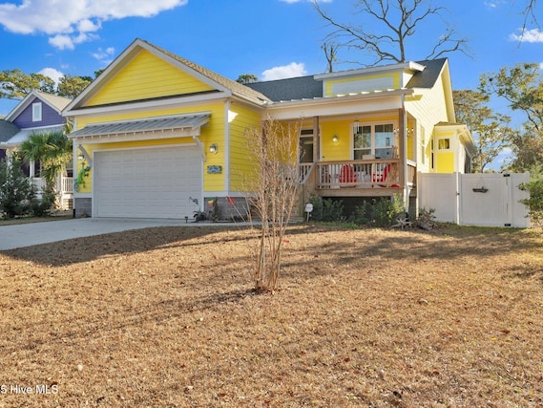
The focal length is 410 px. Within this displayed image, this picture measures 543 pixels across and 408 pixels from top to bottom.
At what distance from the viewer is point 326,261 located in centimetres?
654

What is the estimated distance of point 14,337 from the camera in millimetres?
3726

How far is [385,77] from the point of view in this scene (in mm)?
14604

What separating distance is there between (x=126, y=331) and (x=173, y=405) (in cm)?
142

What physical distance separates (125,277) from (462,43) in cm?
2428

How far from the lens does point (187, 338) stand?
12.1ft

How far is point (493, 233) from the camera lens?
33.8 ft

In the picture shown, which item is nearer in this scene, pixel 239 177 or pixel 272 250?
pixel 272 250

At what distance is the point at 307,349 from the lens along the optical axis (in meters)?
3.44

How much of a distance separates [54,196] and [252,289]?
13538 mm

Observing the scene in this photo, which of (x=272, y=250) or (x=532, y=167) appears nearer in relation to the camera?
(x=272, y=250)

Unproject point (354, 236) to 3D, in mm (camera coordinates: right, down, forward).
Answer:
(1812, 707, 8828)

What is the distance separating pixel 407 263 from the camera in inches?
257

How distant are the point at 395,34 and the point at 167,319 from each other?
1012 inches

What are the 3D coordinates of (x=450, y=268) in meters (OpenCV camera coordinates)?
(2.80, 1.00, 6.30)

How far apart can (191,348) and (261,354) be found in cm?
62

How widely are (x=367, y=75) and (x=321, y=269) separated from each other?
10828mm

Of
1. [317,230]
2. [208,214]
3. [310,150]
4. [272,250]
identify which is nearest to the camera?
[272,250]

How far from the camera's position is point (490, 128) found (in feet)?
91.1

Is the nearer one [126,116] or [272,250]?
[272,250]

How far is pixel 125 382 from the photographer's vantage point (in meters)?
2.93

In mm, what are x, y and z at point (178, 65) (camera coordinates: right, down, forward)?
(-2909, -4353, 12813)

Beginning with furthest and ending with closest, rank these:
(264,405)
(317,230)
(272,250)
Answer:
(317,230) → (272,250) → (264,405)
